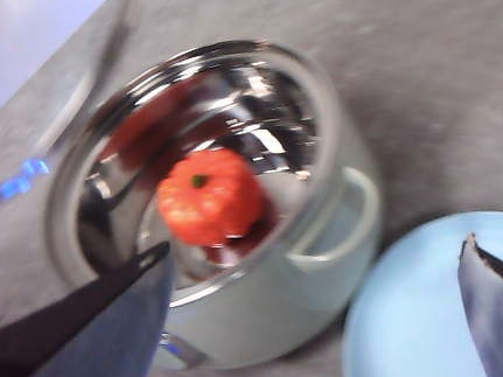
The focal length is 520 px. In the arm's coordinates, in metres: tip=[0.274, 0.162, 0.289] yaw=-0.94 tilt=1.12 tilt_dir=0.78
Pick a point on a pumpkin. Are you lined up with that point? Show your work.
Pumpkin: at (209, 197)
Going straight down, the gripper lands: below the picture
Offset right in the picture ≈ -0.131 m
Offset up in the picture ≈ 0.164 m
Picture right, in the arm's axes = (cos(yaw), sin(yaw)) = (cos(-0.94), sin(-0.94)) = (0.590, -0.808)
Picture up, in the arm's axes = (-sin(yaw), cos(yaw)) = (0.808, 0.590)
Move = offset right * picture right + offset up * picture up = -0.131 * (0.590, -0.808) + 0.164 * (0.808, 0.590) = (0.055, 0.203) m
Goal = tip + move = (0.274, 0.162) + (0.055, 0.203) = (0.329, 0.365) m
Distance to move = sqrt(0.055^2 + 0.203^2) = 0.210 m
Lined up (within 0.02 m)? 0.210 >= 0.02, so no
